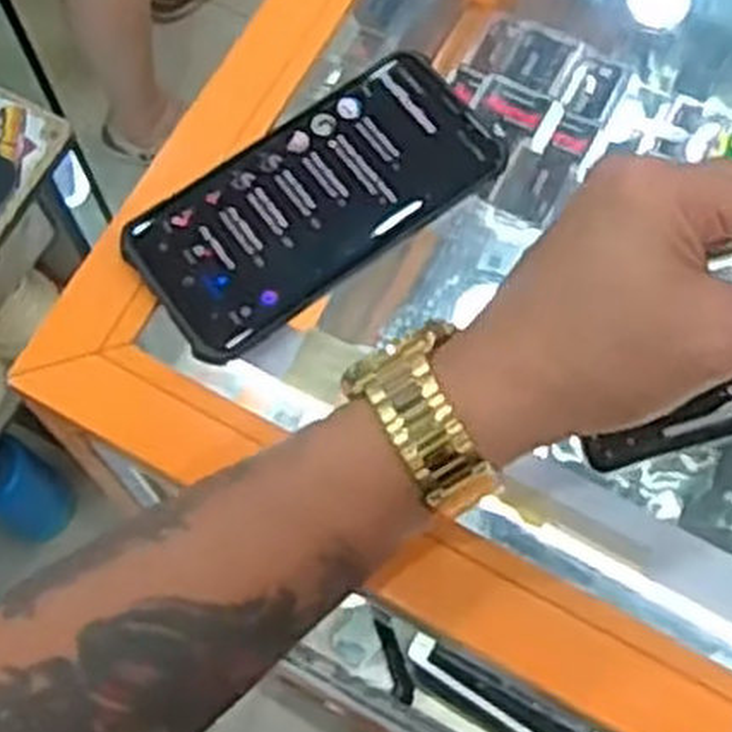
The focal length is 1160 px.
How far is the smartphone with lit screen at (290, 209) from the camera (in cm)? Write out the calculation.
Endpoints: (163, 310), (463, 99)
Real span ≈ 14.9 cm
Span in the image = √((463 - 163)² + (310 - 99)²) = 367 px
Depth = focal length × real span / span in the image = 1160 × 14.9 / 367 = 47.1 cm
